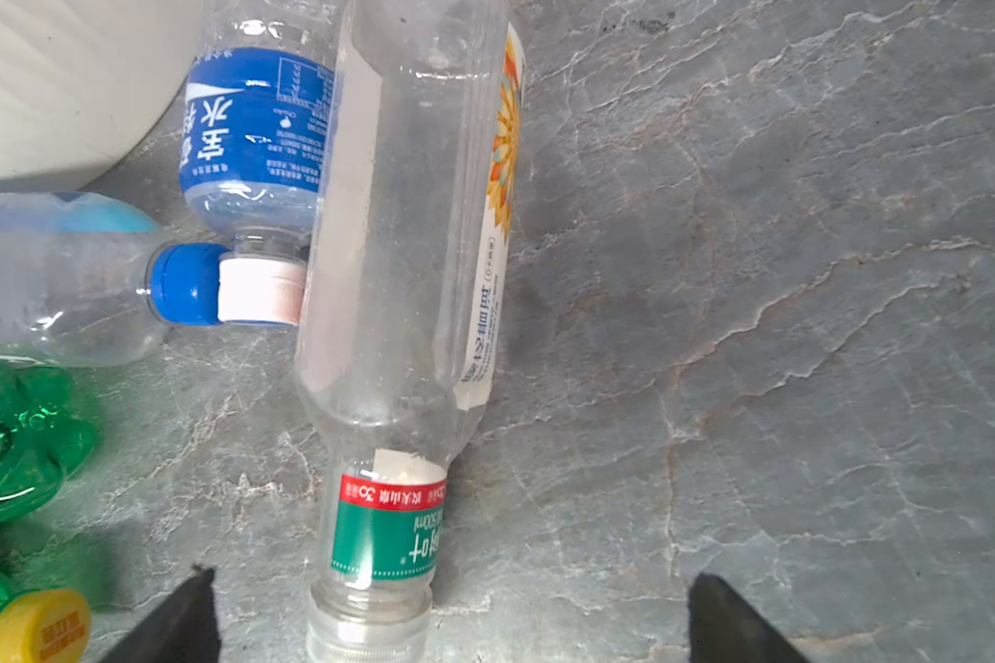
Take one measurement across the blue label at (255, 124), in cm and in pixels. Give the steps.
True size ≈ 4.5 cm
Opposite edges: (252, 183), (261, 49)
Size in the image = sqrt((261 - 252)^2 + (183 - 49)^2) = 134 px
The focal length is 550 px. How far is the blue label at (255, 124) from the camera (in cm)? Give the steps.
Depth = focal length * true size / size in the image = 550 * 4.5 / 134 = 18.5 cm
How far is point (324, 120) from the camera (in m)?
0.199
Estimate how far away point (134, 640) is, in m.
0.074
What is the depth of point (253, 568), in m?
0.226
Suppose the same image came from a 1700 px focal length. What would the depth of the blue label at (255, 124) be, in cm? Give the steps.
Depth = focal length * true size / size in the image = 1700 * 4.5 / 134 = 57.1 cm
